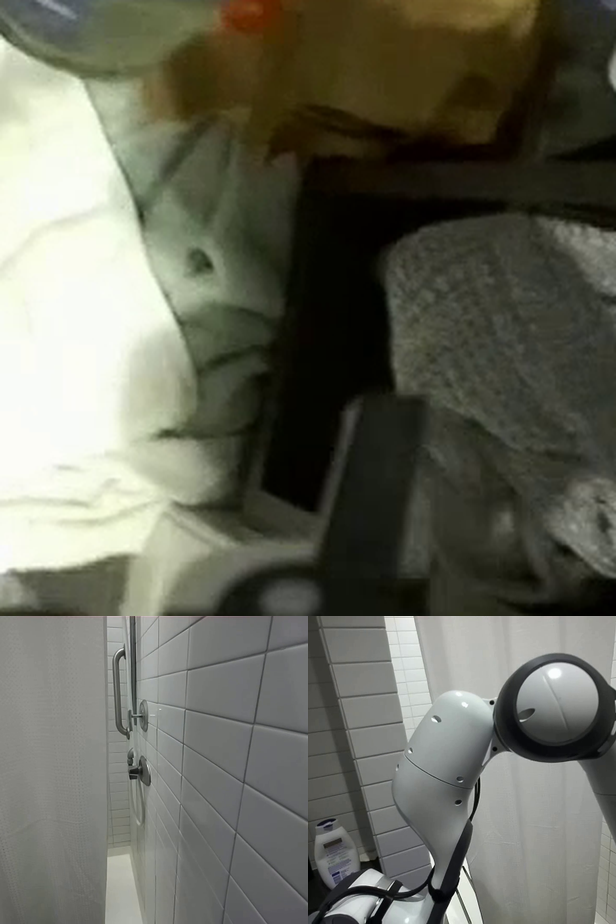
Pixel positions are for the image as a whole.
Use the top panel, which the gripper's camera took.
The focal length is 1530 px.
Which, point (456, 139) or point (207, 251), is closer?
point (456, 139)

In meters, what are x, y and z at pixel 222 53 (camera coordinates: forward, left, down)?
(0.845, 0.044, -0.138)

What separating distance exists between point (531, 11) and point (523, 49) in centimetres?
2.1

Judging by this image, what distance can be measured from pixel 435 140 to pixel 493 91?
0.177 ft

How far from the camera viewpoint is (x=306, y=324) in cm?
101.1

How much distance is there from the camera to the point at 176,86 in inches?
33.44

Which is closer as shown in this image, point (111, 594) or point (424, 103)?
point (424, 103)

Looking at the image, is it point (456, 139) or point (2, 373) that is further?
point (2, 373)

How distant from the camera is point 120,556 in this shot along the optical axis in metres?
1.063

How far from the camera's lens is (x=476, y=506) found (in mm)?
731

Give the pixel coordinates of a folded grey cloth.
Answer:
[585,379]

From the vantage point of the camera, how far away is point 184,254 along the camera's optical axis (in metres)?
1.021

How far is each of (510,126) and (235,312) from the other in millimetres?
272

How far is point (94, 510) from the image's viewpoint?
1043 mm

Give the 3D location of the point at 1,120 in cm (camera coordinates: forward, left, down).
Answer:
(102.7, 19.2, -12.1)

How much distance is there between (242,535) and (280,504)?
3.6 centimetres

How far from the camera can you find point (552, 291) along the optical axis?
0.724 metres

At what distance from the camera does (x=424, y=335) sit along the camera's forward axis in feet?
2.390
